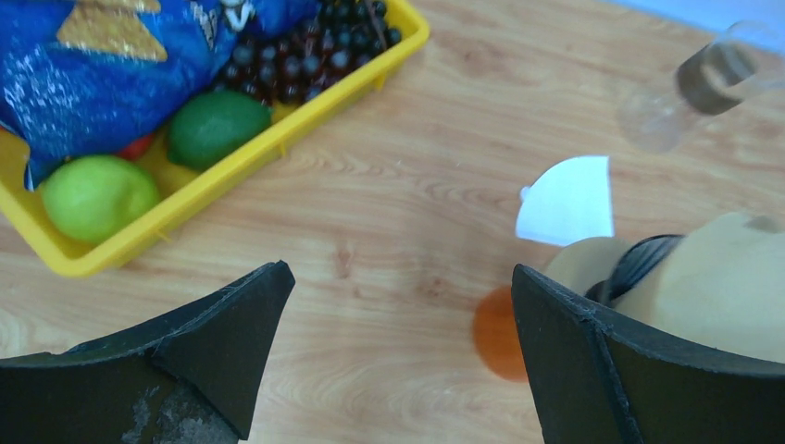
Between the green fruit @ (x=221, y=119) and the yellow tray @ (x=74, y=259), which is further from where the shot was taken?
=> The green fruit
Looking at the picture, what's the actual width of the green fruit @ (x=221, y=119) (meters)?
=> 0.053 m
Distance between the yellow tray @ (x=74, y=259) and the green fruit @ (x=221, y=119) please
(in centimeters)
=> 14.4 cm
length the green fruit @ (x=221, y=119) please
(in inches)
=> 3.3 in
